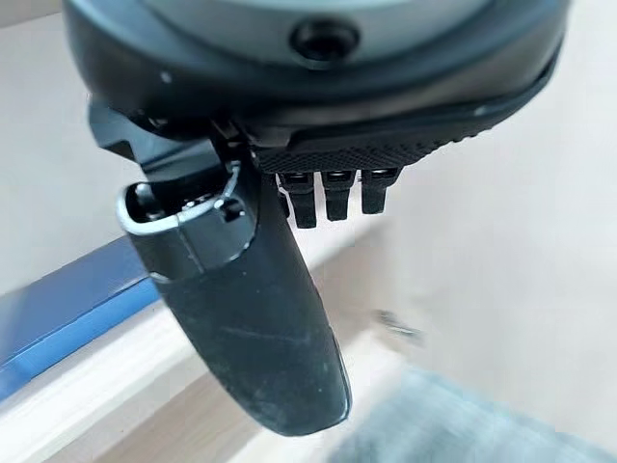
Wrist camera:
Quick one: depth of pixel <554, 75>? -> 22.3 cm or so.
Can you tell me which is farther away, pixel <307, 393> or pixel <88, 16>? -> I'd go with pixel <307, 393>.
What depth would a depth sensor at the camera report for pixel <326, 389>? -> I'd estimate 7.7 cm.
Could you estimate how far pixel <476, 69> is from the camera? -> That's 4.4 cm.
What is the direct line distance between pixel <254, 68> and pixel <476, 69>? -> I'd say 3.3 cm.
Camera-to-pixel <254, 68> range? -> That's 4.3 cm.
